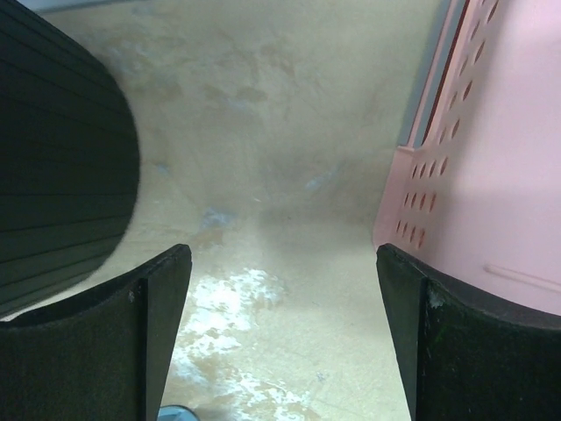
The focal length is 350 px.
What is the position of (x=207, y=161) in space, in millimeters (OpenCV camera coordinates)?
(-49, -33, 214)

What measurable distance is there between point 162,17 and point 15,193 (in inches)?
5.75

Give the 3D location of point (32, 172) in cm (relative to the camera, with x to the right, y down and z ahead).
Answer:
(-10.4, -1.8, 13.9)

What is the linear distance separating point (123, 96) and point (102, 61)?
3.0 centimetres

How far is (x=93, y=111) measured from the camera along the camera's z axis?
17.9 centimetres

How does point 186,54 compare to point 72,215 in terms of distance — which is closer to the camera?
point 72,215

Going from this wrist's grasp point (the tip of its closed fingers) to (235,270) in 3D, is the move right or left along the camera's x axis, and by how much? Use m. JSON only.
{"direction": "left", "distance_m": 0.031}

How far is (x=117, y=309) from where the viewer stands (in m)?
0.086

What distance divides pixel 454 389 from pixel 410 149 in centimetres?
13.8

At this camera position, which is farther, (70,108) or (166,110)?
(166,110)

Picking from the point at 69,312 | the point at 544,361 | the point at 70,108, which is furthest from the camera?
the point at 70,108

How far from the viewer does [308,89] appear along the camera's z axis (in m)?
0.201

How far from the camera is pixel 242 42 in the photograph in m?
0.207

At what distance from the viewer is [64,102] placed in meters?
0.158

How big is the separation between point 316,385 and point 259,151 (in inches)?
5.76

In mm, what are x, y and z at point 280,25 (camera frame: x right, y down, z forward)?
(-3, -112, 203)

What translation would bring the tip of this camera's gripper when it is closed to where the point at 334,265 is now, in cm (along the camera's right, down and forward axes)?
(2.9, 1.4, 5.4)

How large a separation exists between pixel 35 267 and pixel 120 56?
0.142m

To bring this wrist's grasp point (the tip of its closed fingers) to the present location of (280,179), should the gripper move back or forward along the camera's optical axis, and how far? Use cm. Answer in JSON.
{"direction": "forward", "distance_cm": 5.7}

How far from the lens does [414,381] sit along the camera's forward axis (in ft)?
0.356

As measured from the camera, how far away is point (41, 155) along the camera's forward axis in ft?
0.469

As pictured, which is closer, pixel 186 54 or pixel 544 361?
pixel 544 361

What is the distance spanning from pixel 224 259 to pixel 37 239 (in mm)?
98

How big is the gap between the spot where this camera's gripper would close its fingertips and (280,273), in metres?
0.063

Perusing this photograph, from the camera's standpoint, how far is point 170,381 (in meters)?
0.226

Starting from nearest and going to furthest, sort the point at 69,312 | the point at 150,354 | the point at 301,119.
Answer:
1. the point at 69,312
2. the point at 150,354
3. the point at 301,119

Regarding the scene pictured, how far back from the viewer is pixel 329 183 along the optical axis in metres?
0.202
